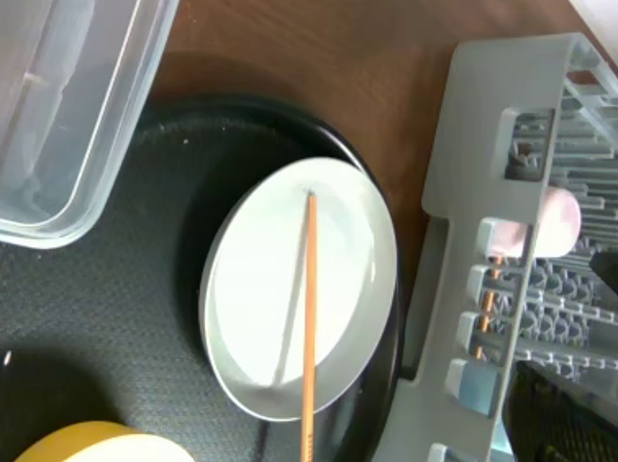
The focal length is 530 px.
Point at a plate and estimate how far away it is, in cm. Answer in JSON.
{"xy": [251, 302], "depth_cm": 36.5}
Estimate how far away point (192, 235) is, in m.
0.33
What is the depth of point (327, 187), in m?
0.39
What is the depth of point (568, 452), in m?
0.08
